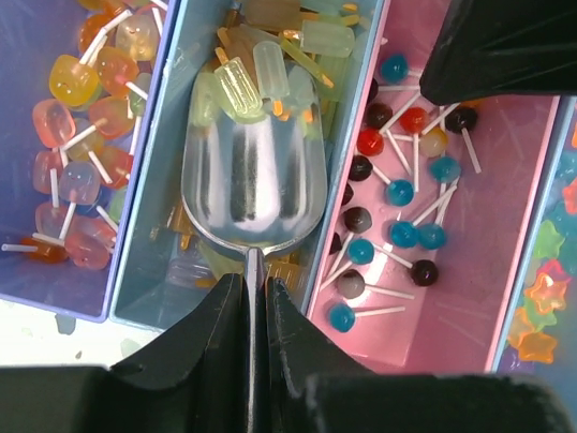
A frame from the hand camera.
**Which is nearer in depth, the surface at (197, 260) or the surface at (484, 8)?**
That would be the surface at (484, 8).

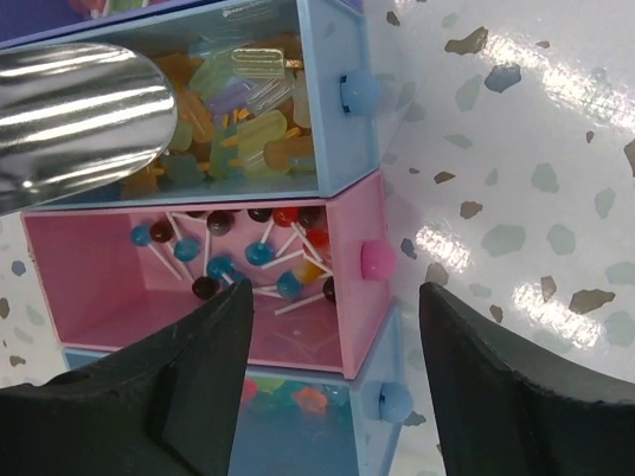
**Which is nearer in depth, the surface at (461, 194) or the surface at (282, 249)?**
That would be the surface at (461, 194).

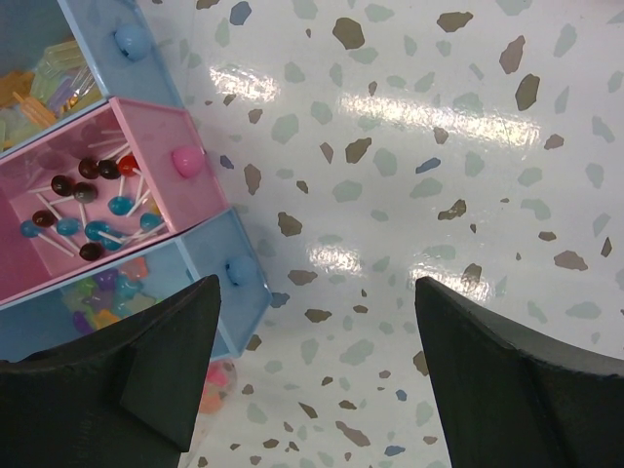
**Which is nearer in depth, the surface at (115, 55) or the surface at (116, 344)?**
That would be the surface at (116, 344).

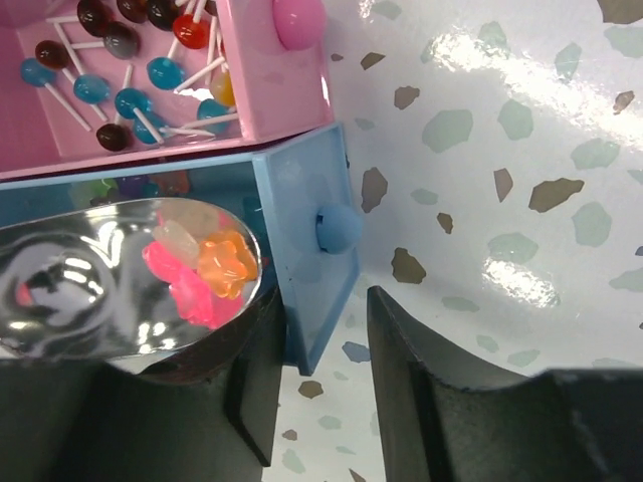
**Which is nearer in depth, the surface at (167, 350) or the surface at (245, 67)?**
That would be the surface at (245, 67).

